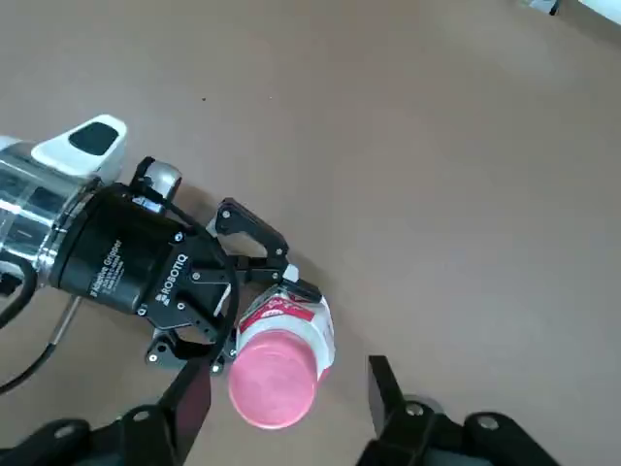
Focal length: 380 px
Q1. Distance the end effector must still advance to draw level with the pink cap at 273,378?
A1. 0.9 centimetres.

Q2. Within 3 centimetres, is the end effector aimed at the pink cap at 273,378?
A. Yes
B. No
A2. A.

